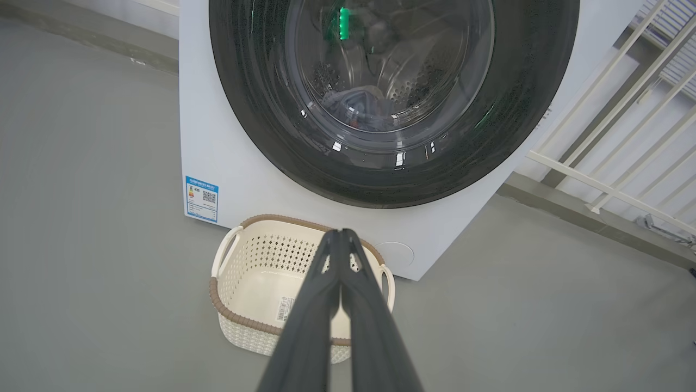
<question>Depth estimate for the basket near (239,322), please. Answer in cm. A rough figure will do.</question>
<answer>33 centimetres</answer>
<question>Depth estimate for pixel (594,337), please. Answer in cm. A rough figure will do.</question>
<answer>73 centimetres</answer>
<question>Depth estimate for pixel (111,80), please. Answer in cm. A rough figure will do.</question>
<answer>80 centimetres</answer>
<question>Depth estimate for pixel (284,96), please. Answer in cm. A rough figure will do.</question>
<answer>40 centimetres</answer>
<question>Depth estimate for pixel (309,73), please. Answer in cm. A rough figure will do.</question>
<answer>41 centimetres</answer>
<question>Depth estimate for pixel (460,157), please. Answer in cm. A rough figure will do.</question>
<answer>41 centimetres</answer>
